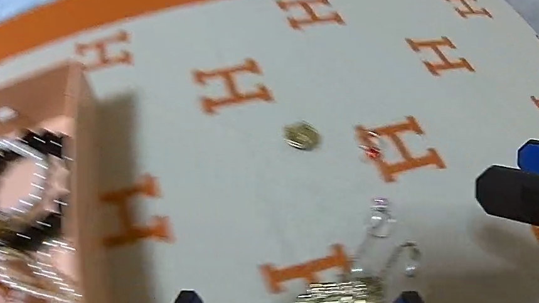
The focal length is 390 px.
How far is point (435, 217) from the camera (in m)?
0.220
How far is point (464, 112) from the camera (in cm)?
26.2
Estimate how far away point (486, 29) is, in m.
0.318
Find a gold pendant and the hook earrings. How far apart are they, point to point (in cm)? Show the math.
Gold pendant: at (301, 136), depth ≈ 23.4 cm
Hook earrings: at (379, 219), depth ≈ 21.6 cm
Offset across the image ≈ 6.7 cm
Depth offset = 23.4 − 21.6 = 1.8 cm
Straight-line distance = √(offset across the image² + depth offset²) = √(6.7² + 1.8²) = 6.9 cm
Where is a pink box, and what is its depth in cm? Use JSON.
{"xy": [88, 179], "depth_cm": 18.7}
